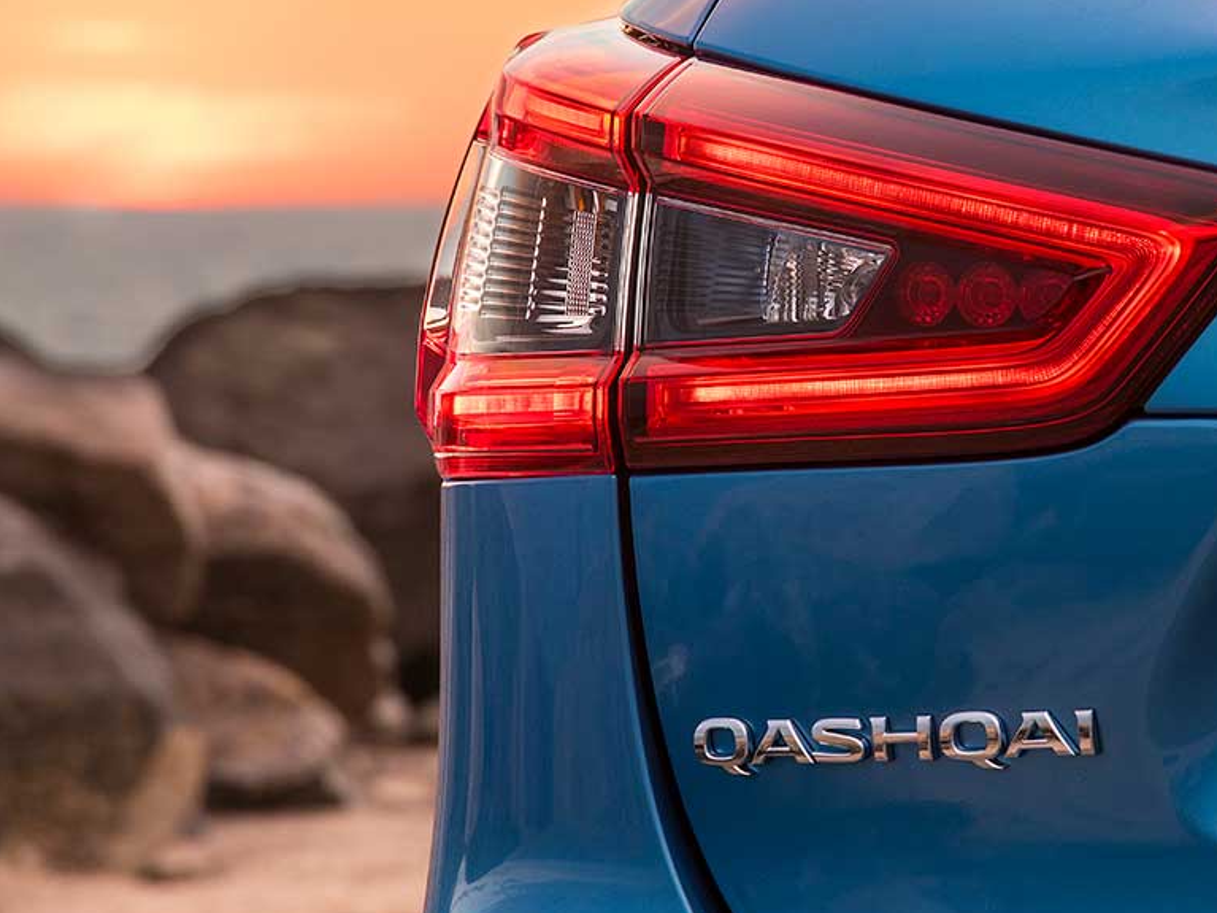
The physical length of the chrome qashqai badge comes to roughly 0.20 m.
